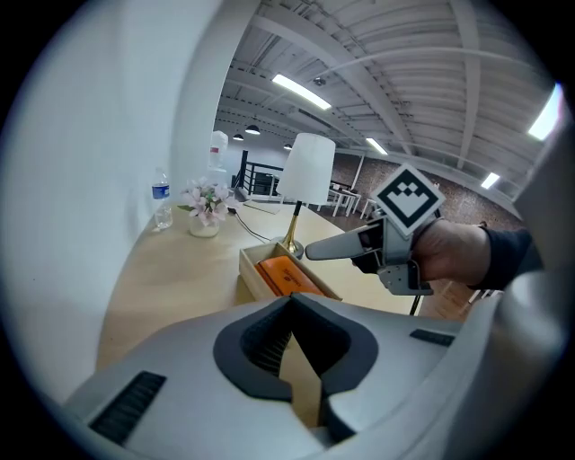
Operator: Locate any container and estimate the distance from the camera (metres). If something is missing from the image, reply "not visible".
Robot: (252, 269), 0.26 m
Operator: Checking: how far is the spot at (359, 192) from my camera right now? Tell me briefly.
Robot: Roughly 4.54 m.
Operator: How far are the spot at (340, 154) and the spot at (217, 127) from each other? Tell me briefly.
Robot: 4.64 m
